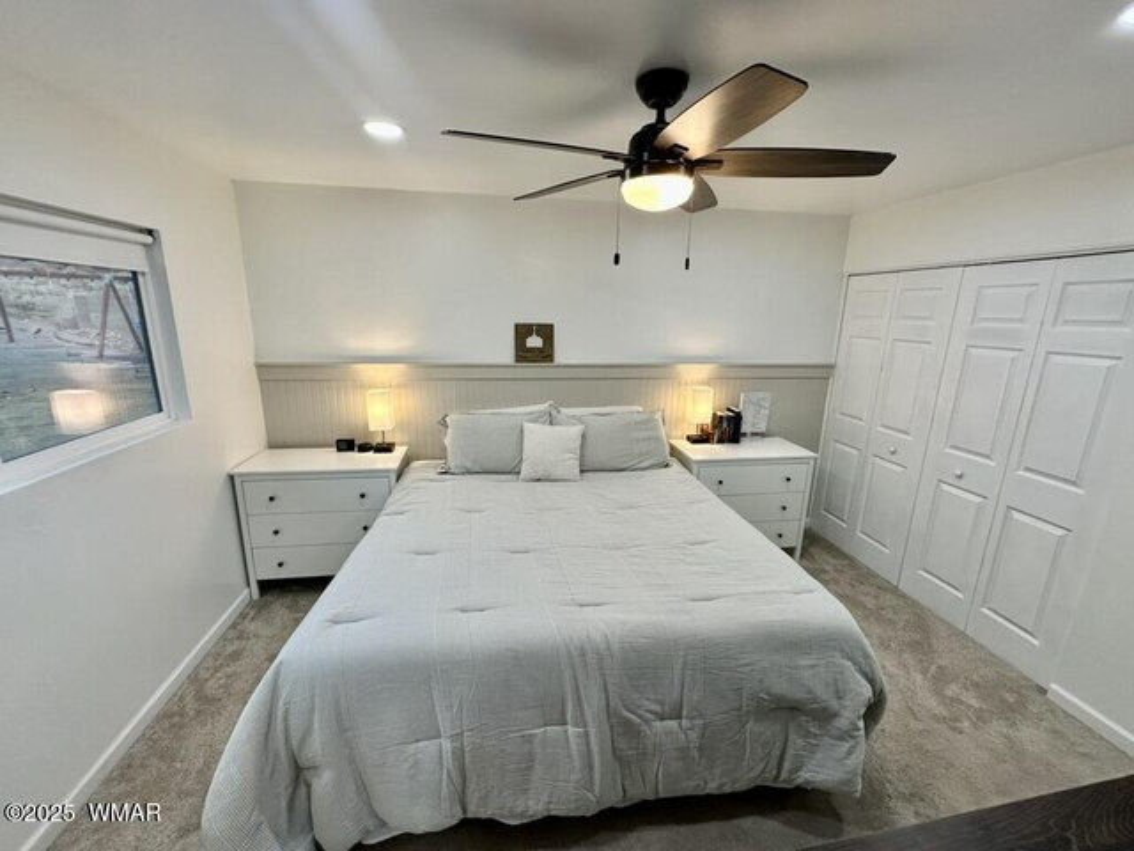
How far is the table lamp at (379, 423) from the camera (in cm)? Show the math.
Opposite edges: (378, 388), (382, 452)
Real size ≈ 38.1 cm
Apparent size = √((382 - 378)² + (452 - 388)²) = 64 px
Focal length ≈ 480 px
Depth = focal length · real size / apparent size = 480 · 38.1 / 64 = 285.8 cm
